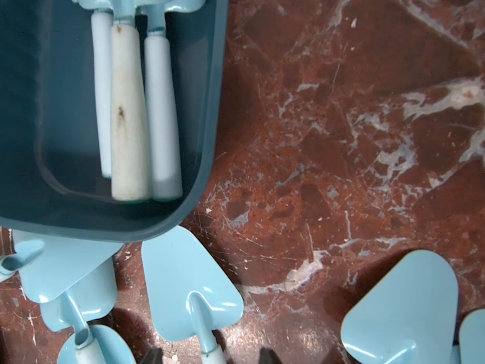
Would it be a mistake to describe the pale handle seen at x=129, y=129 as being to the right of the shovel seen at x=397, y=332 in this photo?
Yes
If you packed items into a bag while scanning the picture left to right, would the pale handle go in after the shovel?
No
